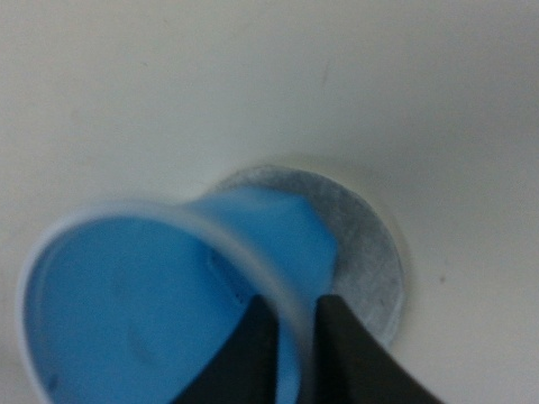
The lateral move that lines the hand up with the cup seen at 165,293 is 3.9 centimeters left.
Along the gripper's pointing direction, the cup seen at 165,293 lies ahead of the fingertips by 4.8 centimeters.
